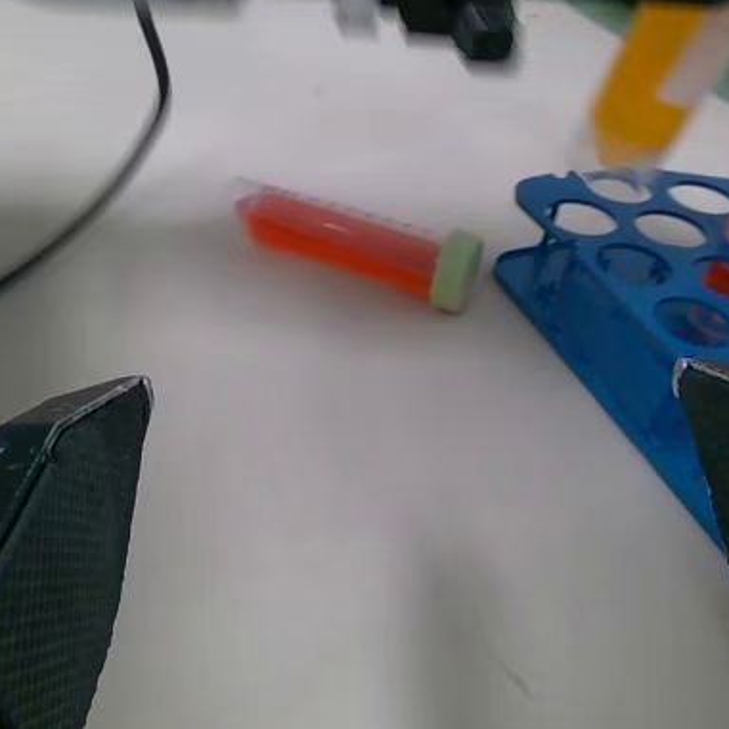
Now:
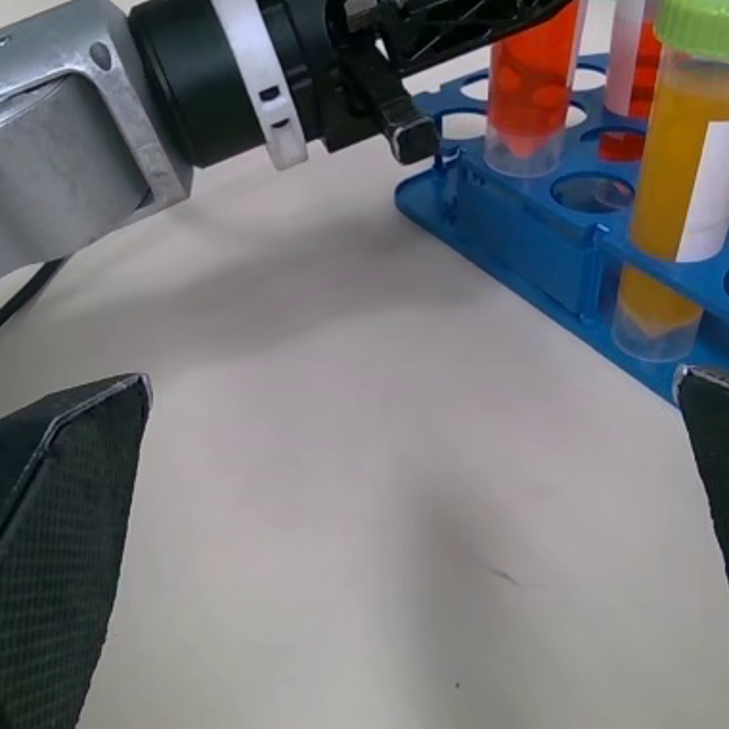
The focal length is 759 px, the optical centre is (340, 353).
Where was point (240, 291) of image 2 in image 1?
[323, 319]
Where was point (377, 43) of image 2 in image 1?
moved
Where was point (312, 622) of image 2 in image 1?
[323, 671]
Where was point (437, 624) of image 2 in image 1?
[442, 708]
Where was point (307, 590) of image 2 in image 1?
[325, 637]
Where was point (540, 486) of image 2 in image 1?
[571, 597]
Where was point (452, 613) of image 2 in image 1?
[459, 700]
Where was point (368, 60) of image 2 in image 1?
moved
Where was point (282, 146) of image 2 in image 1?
moved
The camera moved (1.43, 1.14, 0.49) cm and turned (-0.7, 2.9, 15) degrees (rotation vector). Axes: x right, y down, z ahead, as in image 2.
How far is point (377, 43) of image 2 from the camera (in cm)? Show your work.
Same point in image 1: it moved, so can't triangulate
Estimated depth ≈ 20.4 cm
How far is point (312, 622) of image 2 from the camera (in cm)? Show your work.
Same point in image 1: (323, 671)
Lens distortion: small
Without the rotation = (323, 671) rotated by (0.7, -2.9, -15) degrees = (366, 659)
Parallax in x = 366 - 312 = 54 px
Pixels from centre = 366 - 340 = 26 px
Depth = (focal length × move right - pixels from centre × move ahead) / parallax = (759 × 1.43 - 26 × 0.49) / 54 = (1085.37 - 12.74) / 54 = 1072.63 / 54 = 19.9 cm
